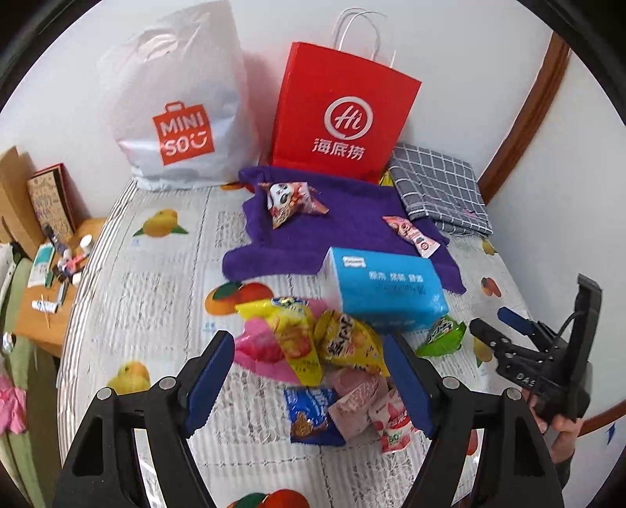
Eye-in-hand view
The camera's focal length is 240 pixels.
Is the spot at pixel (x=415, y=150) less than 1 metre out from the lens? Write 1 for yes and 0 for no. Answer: 1
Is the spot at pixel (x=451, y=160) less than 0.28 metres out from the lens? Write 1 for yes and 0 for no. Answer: 0
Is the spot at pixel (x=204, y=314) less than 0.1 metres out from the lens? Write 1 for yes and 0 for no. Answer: 0
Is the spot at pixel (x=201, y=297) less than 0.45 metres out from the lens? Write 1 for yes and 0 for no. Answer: 1
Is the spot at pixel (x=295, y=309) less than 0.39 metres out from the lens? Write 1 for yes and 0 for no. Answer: 1
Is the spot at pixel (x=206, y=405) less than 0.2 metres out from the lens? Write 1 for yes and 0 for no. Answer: 1
